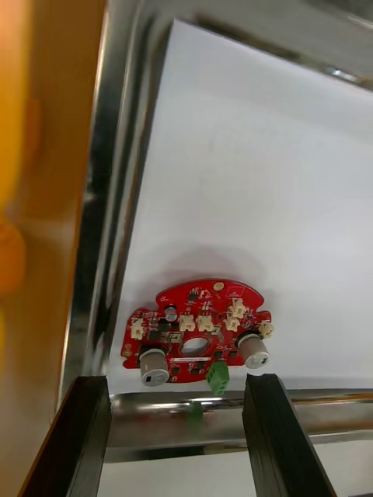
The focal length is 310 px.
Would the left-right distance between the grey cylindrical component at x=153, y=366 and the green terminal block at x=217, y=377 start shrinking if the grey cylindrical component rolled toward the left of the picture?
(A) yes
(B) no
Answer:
B
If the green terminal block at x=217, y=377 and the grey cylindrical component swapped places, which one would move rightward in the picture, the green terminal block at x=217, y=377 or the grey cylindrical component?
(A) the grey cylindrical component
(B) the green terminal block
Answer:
A
